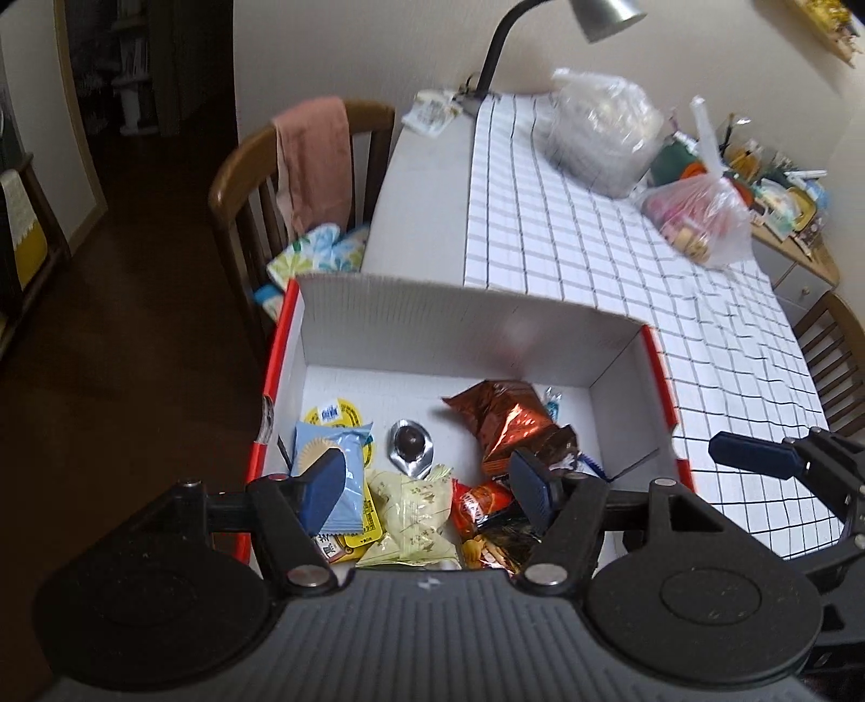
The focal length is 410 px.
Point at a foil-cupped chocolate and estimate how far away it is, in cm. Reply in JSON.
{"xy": [408, 445], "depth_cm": 31.5}
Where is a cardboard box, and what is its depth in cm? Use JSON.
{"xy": [432, 319], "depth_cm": 30.3}
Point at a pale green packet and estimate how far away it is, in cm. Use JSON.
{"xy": [416, 518], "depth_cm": 24.3}
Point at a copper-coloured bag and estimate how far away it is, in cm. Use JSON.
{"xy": [508, 422], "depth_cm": 28.3}
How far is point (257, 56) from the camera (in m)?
0.742
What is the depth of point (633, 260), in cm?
53.7
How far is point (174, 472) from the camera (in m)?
0.922
